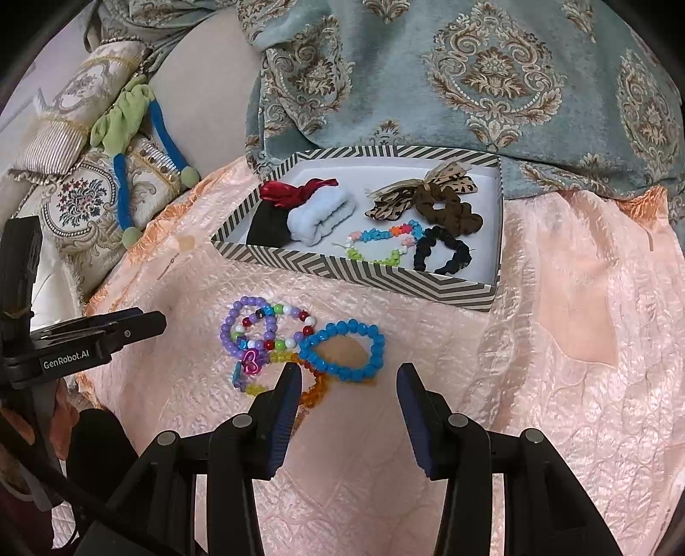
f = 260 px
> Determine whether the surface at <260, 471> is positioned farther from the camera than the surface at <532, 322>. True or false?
false
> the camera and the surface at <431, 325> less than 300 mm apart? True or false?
true
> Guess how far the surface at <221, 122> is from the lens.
Maybe 511 mm.
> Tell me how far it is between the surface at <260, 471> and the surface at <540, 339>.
Somewhere around 191 mm.
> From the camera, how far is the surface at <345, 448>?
Close to 158 mm.
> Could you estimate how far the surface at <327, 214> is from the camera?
I'd say 279 mm.
